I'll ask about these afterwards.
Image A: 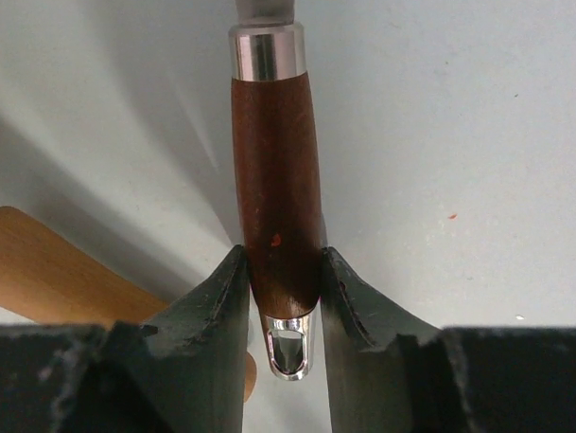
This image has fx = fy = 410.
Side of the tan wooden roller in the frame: left.
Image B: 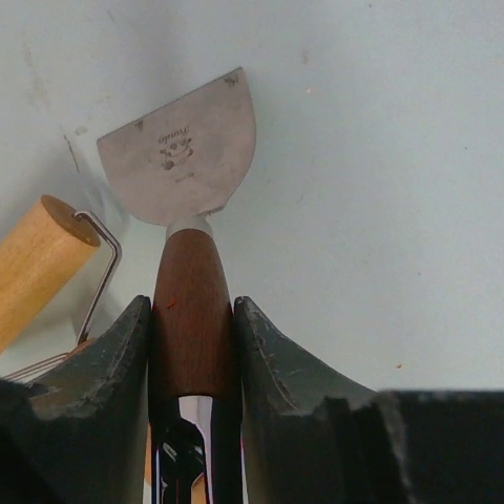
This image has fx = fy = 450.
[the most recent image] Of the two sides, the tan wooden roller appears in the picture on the left.
